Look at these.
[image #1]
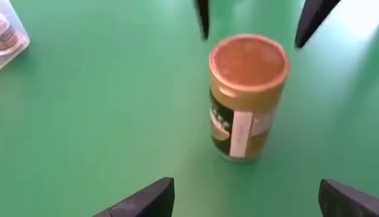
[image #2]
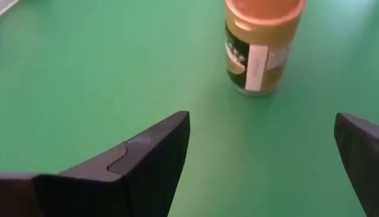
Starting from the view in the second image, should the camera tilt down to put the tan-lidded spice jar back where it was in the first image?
no
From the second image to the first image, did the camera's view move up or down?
up
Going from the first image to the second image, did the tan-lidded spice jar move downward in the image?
no
